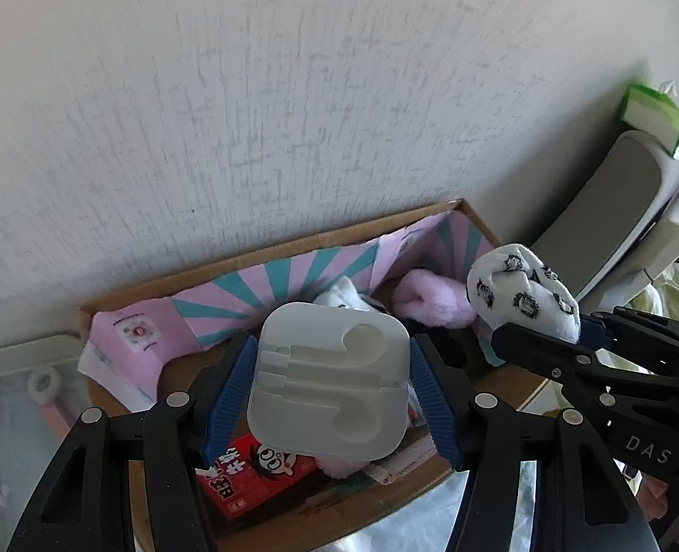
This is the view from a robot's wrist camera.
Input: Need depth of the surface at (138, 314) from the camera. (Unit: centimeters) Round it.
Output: Around 18 centimetres.
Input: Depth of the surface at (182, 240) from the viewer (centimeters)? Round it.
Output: The surface at (182, 240) sits about 19 centimetres away.
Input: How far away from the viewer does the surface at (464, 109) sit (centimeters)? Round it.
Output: I'd estimate 20 centimetres.
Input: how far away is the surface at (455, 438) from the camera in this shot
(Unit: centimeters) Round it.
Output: The camera is 7 centimetres from the surface at (455, 438).
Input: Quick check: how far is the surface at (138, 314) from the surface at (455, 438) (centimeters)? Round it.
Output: 20 centimetres or so.
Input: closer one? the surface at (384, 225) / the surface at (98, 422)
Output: The surface at (98, 422) is nearer.
